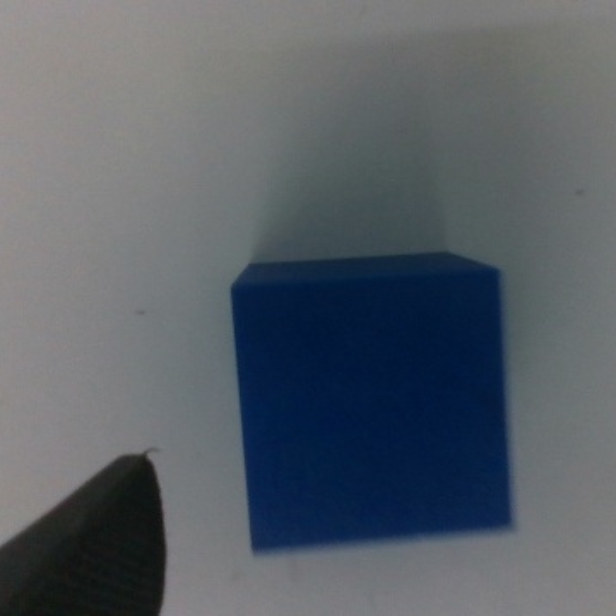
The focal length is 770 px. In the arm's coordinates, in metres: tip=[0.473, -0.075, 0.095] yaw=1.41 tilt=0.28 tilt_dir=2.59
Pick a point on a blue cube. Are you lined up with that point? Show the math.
Blue cube: pixel (372, 402)
Where the gripper would land: (383, 447)
Offset right in the picture ≈ -0.001 m
Offset up in the picture ≈ 0.009 m
Picture right, in the arm's axes = (cos(yaw), sin(yaw)) = (cos(1.41), sin(1.41)) = (0.160, 0.987)
Picture up, in the arm's axes = (-sin(yaw), cos(yaw)) = (-0.987, 0.160)
Move = offset right × picture right + offset up × picture up = -0.001 × (0.160, 0.987) + 0.009 × (-0.987, 0.160) = (-0.009, 0.000) m
New position = tip + move = (0.473, -0.075) + (-0.009, 0.000) = (0.464, -0.075) m
Distance to move = √((-0.009)² + 0.000²) = 0.009 m
Lined up (within 0.02 m)? 0.009 < 0.02, so yes
